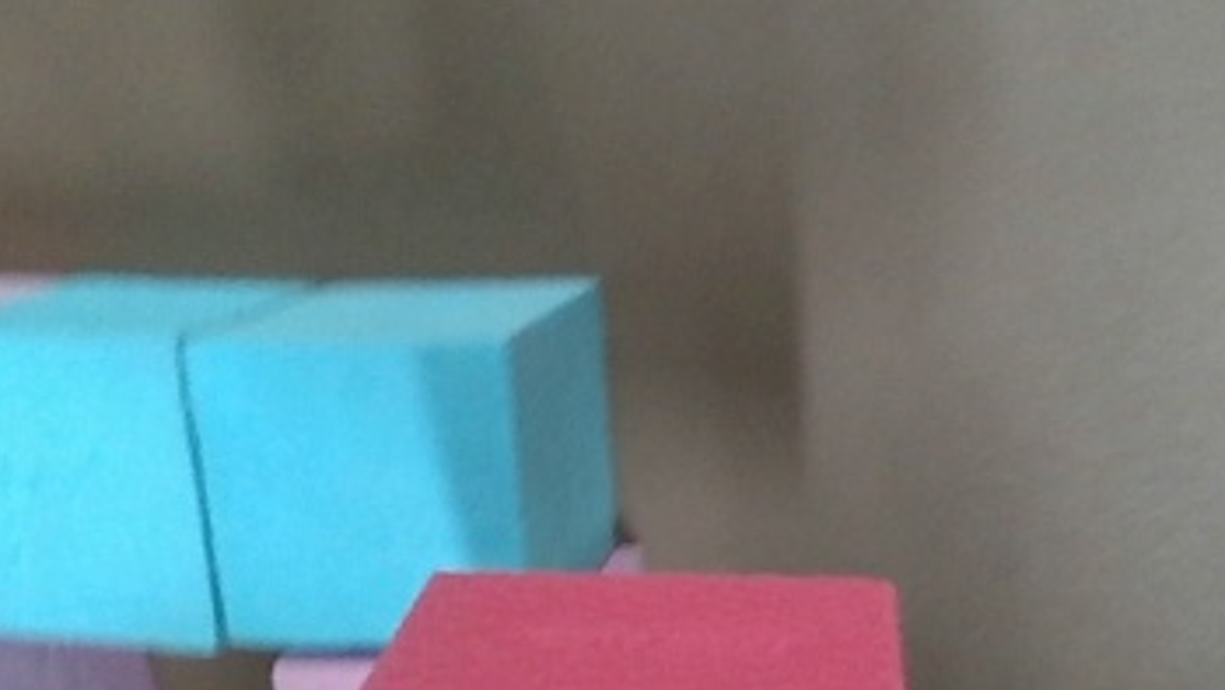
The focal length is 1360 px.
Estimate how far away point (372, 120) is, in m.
0.28
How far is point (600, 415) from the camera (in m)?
0.29
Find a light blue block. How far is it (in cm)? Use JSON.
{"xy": [400, 432], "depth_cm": 23.6}
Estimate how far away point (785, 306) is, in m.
0.28
